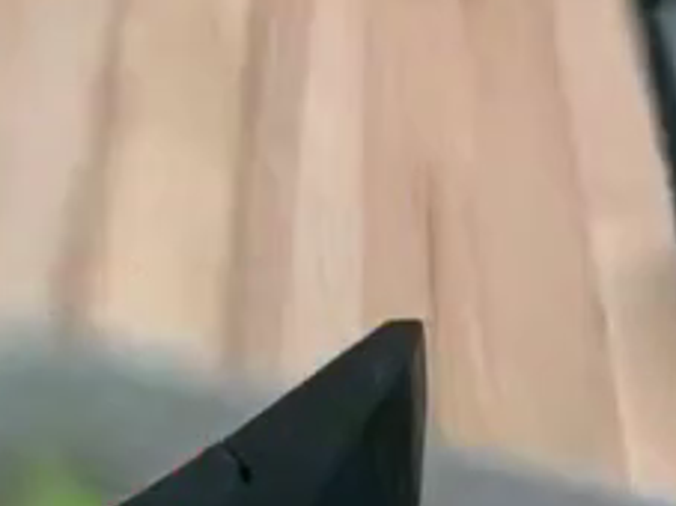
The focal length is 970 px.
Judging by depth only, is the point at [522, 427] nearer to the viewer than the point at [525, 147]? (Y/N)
Y
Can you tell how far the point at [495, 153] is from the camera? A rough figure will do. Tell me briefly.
389 mm, roughly.
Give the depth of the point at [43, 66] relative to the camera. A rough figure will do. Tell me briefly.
Estimated at 353 mm.
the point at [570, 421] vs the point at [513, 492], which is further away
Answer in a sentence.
The point at [570, 421] is the more distant one.
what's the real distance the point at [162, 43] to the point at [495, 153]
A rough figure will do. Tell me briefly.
Roughly 135 mm in a straight line.
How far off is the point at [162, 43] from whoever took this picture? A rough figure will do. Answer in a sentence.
It's about 373 mm away.
